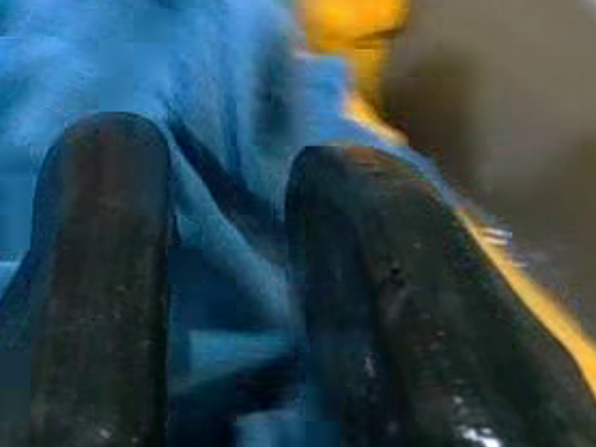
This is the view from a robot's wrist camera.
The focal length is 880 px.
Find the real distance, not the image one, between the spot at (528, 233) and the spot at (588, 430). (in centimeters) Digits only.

26.4

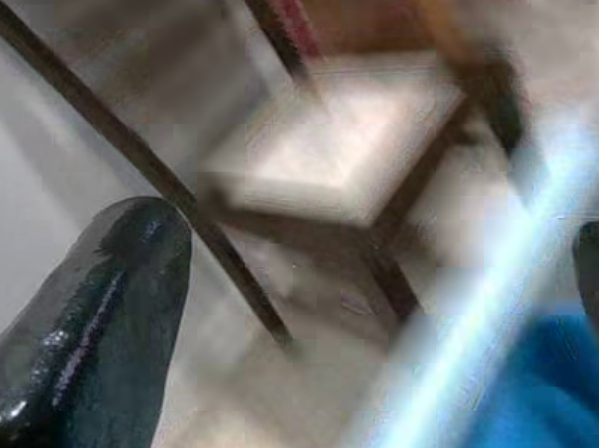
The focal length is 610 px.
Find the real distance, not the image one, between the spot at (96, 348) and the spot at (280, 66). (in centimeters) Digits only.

114.4

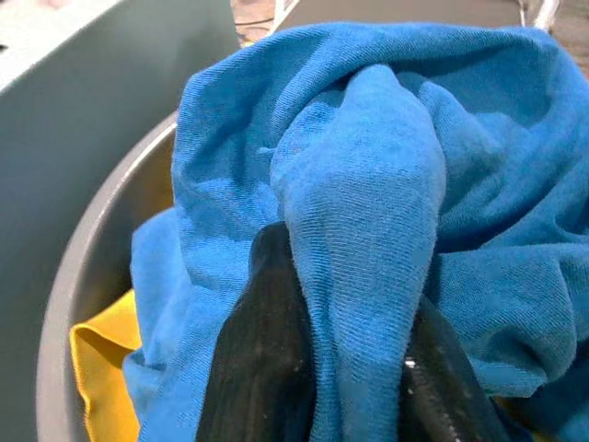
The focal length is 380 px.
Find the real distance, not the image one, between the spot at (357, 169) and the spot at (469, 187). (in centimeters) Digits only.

5.7

